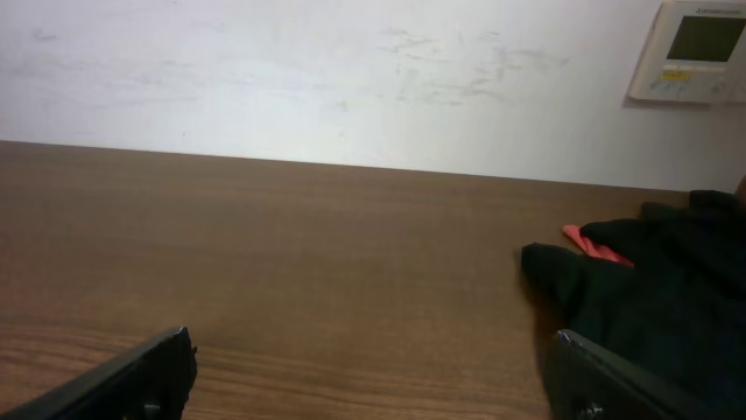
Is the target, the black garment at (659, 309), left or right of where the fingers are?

Right

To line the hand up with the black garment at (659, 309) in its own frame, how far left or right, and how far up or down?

Right 24.8 cm and down 14.1 cm

